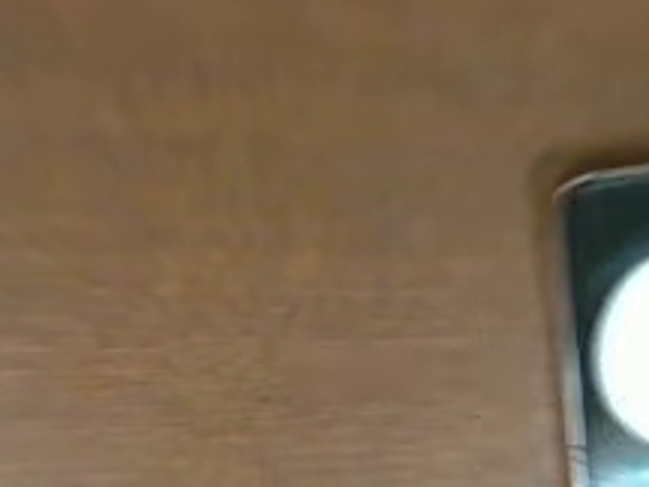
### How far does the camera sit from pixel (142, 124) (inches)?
8.8 inches

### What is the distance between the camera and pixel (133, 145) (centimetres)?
22.4 centimetres

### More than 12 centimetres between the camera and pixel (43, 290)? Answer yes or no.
yes

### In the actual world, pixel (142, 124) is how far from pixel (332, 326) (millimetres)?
62 millimetres

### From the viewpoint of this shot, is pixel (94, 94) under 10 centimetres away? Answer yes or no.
no

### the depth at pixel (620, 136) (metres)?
0.231 metres

